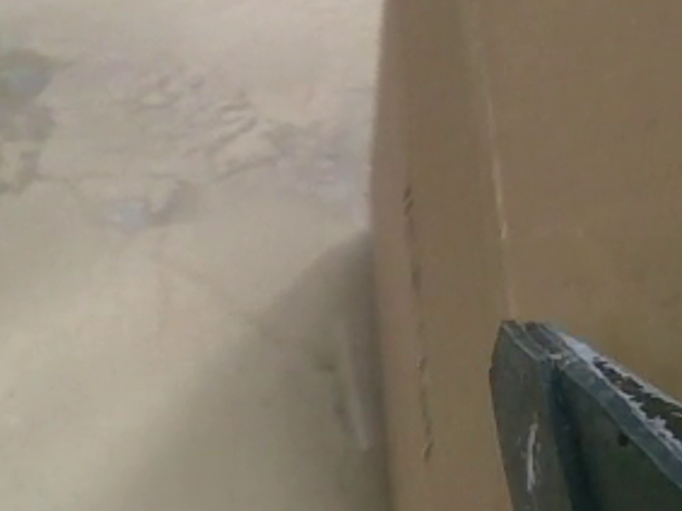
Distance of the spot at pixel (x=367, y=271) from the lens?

About 52.6 centimetres

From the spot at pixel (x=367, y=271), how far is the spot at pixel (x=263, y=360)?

About 8.2 centimetres

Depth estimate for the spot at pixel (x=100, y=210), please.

About 45.2 centimetres

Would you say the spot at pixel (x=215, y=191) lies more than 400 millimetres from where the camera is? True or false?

True

